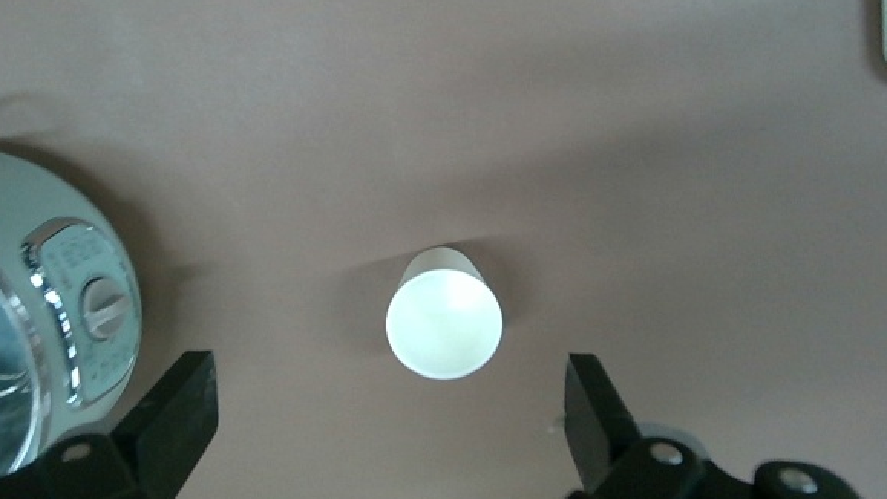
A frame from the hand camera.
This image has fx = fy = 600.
1. Hey, how wide's the white cup?
80 mm
2. How much distance separates the camera from the white cup?
391 mm
